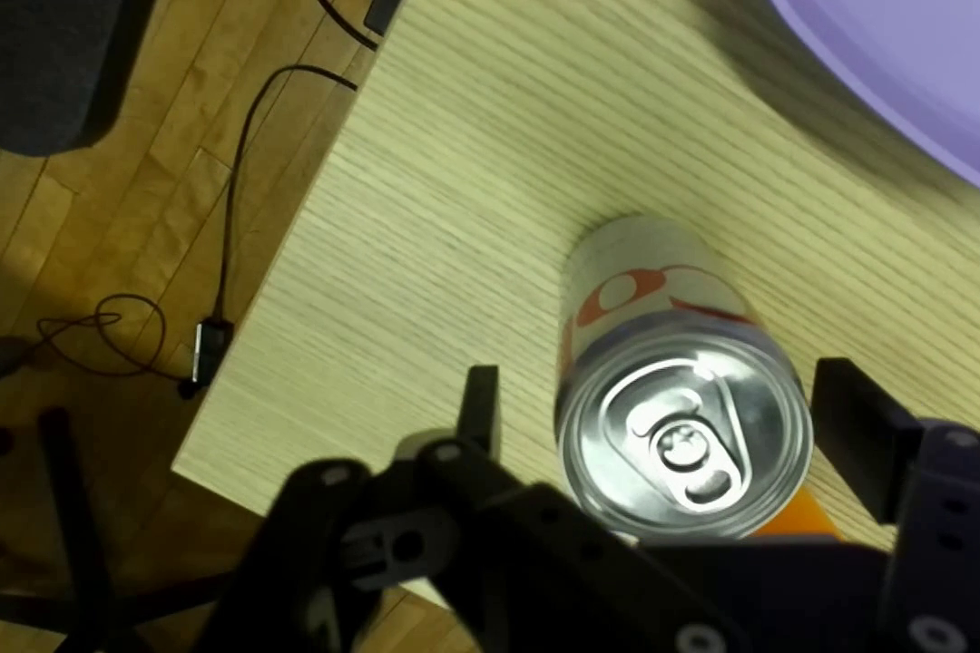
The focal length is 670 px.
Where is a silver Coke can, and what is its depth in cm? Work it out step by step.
Pixel: (680, 409)
Edge pixels: (558, 377), (796, 377)
Size in pixels = 796 - 558 = 238 px
Real size ≈ 5.2 cm
Distance from the camera = focal length × real size / size in pixels = 670 × 5.2 / 238 = 14.6 cm
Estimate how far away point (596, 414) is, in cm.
15.1
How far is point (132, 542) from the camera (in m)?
1.278
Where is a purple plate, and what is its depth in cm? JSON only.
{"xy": [978, 71], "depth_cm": 20.4}
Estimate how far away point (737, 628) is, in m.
0.072
